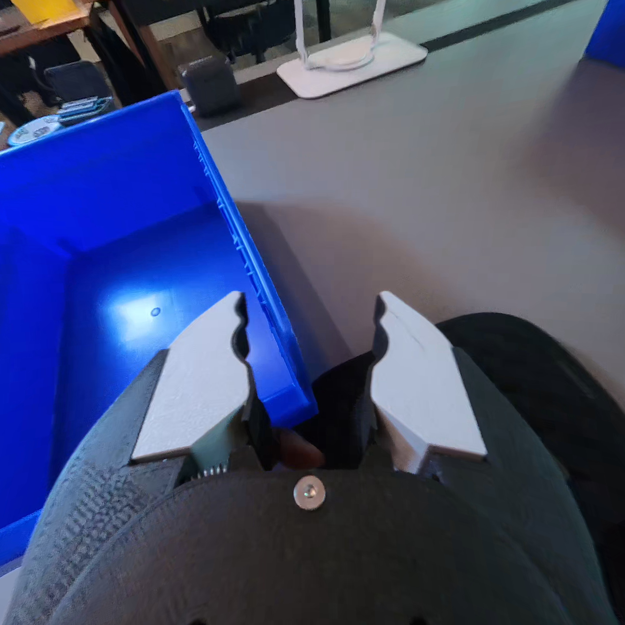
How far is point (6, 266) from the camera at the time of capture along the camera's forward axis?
0.227 metres

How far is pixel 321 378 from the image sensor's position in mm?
180

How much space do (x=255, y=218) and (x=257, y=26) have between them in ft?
5.146

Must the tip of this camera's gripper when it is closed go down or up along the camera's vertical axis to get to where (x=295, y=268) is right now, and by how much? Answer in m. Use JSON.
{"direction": "up", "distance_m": 0.032}

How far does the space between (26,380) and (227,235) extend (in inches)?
7.90

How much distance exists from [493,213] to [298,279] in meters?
0.195

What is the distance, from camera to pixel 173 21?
311.2 centimetres

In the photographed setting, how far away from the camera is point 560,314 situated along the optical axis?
7.52 inches

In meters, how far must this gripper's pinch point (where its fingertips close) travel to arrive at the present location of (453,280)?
0.141

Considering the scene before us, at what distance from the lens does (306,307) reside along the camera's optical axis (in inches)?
8.87

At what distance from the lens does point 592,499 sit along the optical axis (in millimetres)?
125

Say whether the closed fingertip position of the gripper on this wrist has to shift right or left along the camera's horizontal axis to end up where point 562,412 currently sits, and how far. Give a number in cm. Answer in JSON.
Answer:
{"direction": "right", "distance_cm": 13.8}

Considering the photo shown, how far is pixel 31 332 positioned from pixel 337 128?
0.405 m

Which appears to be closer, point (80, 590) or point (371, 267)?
point (80, 590)

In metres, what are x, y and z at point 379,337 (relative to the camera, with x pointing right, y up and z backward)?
(0.026, -0.010, -0.103)

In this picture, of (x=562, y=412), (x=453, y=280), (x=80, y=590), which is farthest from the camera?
(x=453, y=280)

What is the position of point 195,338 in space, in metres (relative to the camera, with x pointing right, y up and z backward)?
(-0.042, -0.009, -0.094)

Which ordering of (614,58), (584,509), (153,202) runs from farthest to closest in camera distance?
1. (614,58)
2. (153,202)
3. (584,509)

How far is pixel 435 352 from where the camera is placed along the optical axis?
87mm

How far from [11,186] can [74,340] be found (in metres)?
0.147

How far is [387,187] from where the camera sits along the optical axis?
28.7 centimetres

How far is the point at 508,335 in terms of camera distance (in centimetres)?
17.1

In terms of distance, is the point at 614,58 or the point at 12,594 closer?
the point at 12,594

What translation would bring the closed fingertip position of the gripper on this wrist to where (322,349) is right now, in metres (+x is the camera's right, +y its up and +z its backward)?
(0.009, -0.038, -0.061)

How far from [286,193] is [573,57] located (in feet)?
1.482

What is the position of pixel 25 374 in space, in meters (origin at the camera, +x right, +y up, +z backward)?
(-0.217, -0.047, -0.198)

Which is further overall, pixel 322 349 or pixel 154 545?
pixel 322 349
